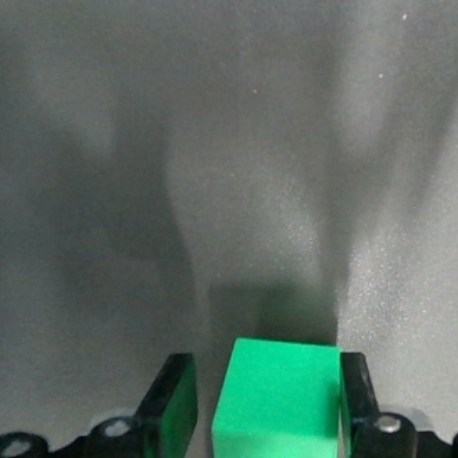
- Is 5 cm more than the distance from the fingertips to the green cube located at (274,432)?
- Yes.
